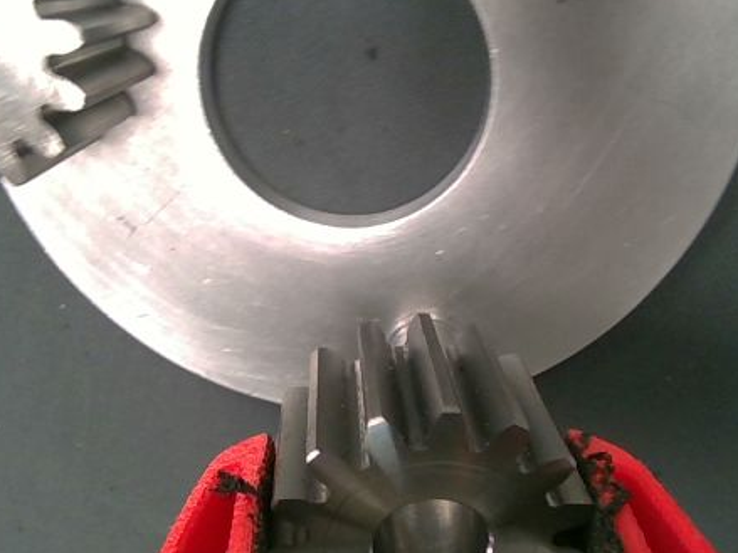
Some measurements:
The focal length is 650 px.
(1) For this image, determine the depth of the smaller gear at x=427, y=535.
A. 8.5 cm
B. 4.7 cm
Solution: A
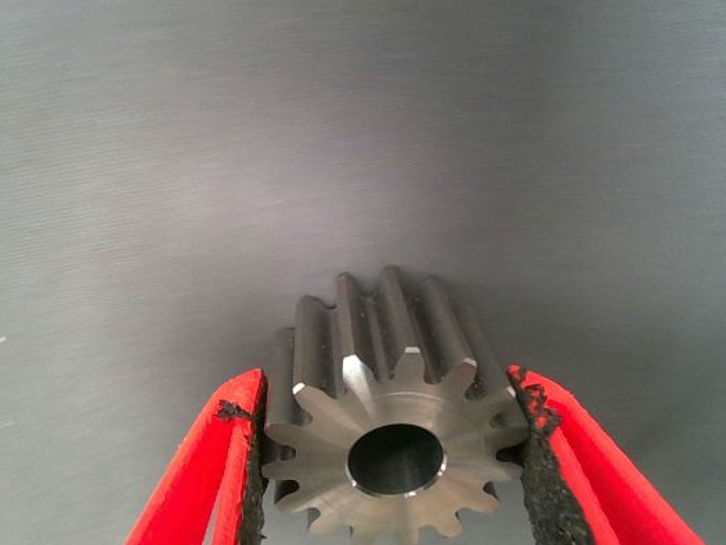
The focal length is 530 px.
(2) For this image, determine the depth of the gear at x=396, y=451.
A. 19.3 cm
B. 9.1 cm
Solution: B
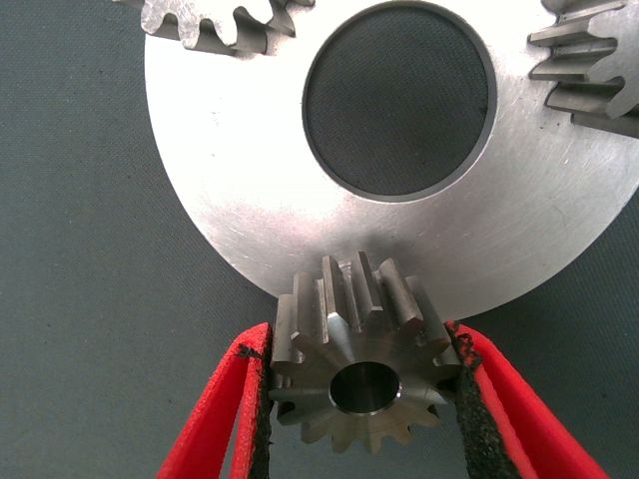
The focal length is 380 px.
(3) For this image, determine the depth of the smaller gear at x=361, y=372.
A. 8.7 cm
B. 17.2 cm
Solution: A
